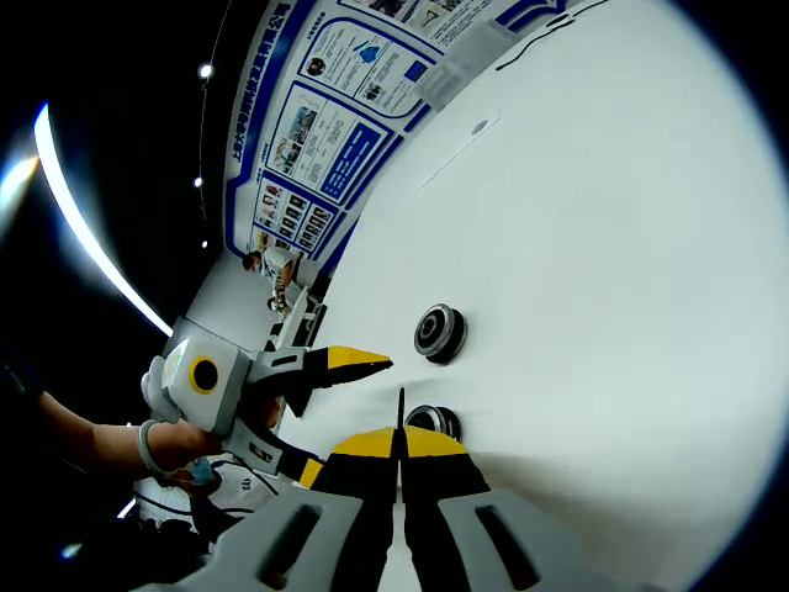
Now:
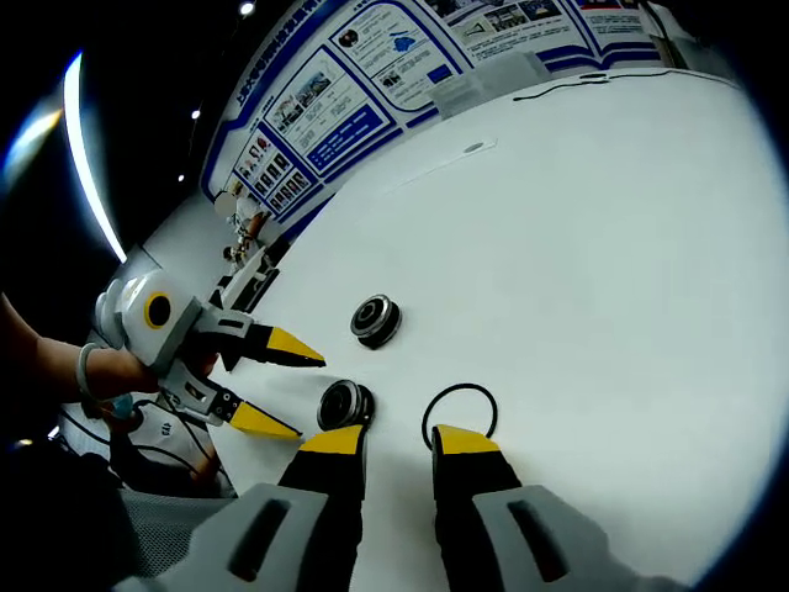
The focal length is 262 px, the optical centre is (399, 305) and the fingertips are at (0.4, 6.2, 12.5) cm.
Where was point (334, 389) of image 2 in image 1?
[414, 417]
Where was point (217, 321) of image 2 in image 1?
[269, 364]
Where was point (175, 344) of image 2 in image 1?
[233, 404]
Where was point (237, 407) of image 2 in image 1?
[305, 465]
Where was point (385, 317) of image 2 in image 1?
[450, 327]
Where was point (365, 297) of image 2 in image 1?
[422, 312]
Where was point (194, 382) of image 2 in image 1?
[257, 443]
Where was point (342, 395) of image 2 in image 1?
[423, 423]
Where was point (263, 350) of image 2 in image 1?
[325, 375]
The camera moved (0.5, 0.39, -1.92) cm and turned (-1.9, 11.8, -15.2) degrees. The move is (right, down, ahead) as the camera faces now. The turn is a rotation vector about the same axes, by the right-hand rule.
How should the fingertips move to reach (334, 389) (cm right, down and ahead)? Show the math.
Same point in image 1: (414, 417)
Lens distortion: too large to triangulate
Depth: about 17.8 cm
Right of the camera: about -4.7 cm
Down from the camera: about 6.0 cm
Offset = (right, down, depth) - fingertips = (-4.7, 6.0, 17.8) - (0.4, 6.2, 12.5) = (-5.1, -0.2, 5.3) cm
Between the fingers? no
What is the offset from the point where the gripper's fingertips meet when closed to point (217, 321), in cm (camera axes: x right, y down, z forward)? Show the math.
Same point in image 1: (269, 364)
Lens distortion: too large to triangulate
Depth: about 18.2 cm
Right of the camera: about -15.3 cm
Down from the camera: about 1.3 cm
Offset = (right, down, depth) - fingertips = (-15.3, 1.3, 18.2) - (0.4, 6.2, 12.5) = (-15.7, -4.9, 5.7) cm
Between the fingers? no
